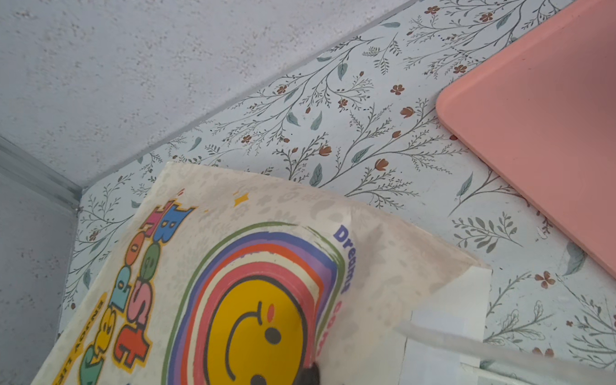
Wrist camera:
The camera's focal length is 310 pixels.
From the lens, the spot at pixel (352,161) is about 35.6cm away.
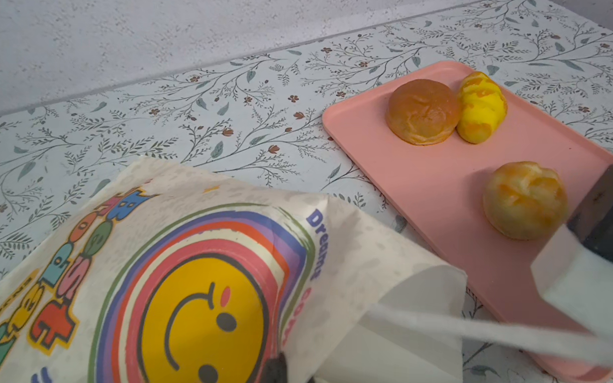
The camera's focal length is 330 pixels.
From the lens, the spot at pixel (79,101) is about 50.6cm away.
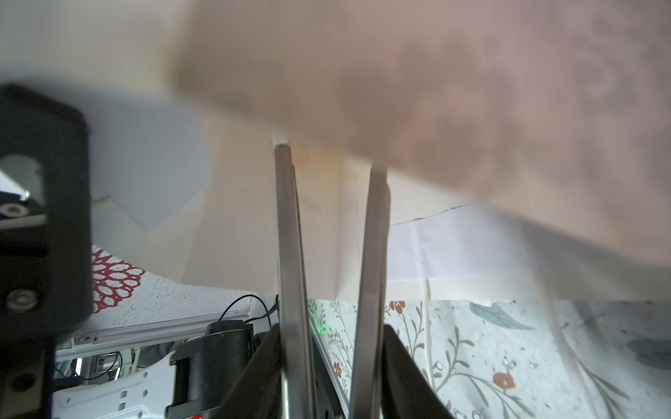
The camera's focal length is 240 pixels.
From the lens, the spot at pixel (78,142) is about 6.5cm away.
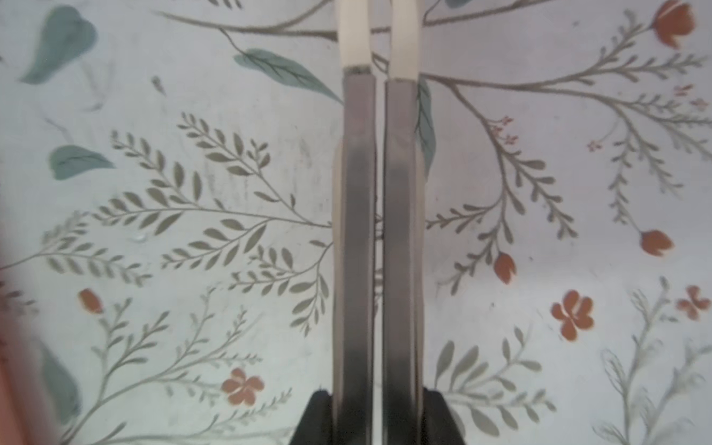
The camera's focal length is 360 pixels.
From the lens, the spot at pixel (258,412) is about 14.2cm away.
